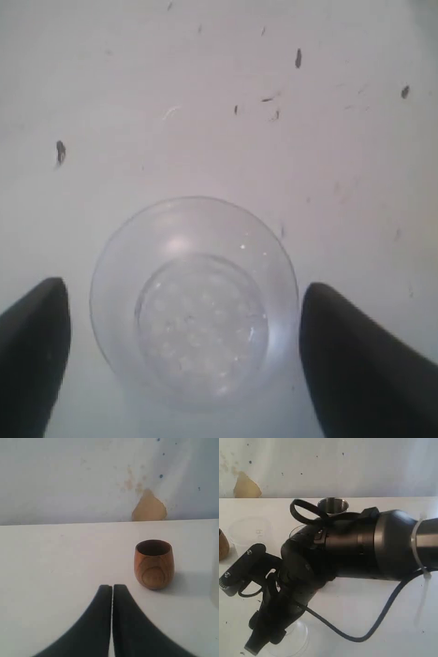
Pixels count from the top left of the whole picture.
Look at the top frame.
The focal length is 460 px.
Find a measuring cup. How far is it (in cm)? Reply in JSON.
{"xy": [192, 300], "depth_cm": 20.7}
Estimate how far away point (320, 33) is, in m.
0.21
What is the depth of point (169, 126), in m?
0.21
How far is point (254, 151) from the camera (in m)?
0.21
